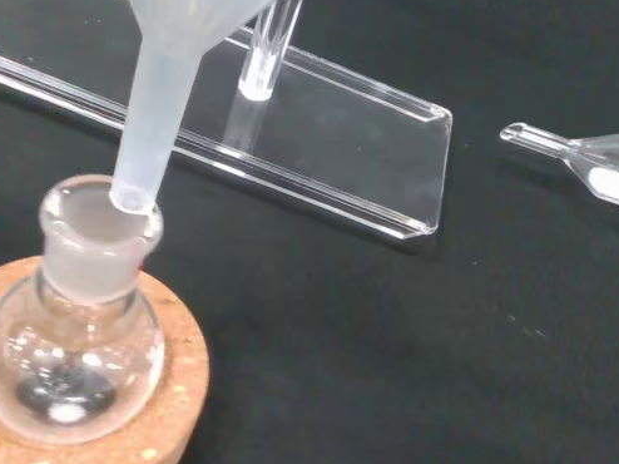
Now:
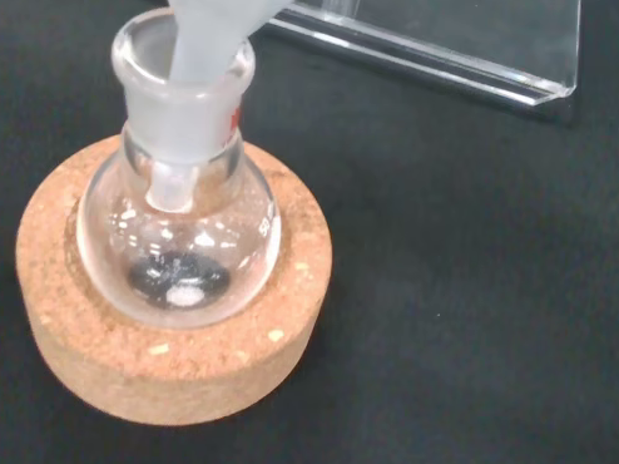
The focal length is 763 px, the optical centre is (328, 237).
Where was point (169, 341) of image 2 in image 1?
[50, 458]
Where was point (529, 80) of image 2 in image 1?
[398, 218]
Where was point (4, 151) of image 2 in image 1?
out of view
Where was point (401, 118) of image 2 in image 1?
[285, 245]
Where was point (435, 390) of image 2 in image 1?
out of view
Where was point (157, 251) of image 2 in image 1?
[46, 374]
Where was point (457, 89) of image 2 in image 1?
[337, 221]
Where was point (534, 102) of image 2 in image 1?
[402, 236]
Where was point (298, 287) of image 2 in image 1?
[174, 409]
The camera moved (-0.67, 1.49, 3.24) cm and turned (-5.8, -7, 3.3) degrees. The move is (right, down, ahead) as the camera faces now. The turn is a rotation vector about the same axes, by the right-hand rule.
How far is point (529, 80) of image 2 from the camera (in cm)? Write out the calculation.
Match in image 1: (398, 218)
Lens distortion: small
Without the rotation = (398, 218) rotated by (5.8, 7, -3.3) degrees = (491, 132)
Shift in y = 132 - 80 = 52 px
Pixels from centre = 132 - 237 = -105 px
Depth = (focal length · move down - pixels from centre · move ahead) / shift = (763 · 1.49 - (-105) · 3.24) / 52 = (1136.87 - (-340.2)) / 52 = 1477.07 / 52 = 28.4 cm
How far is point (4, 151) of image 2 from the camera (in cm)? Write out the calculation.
Match in image 1: out of view, so can't triangulate
Estimated depth ≈ 23.4 cm
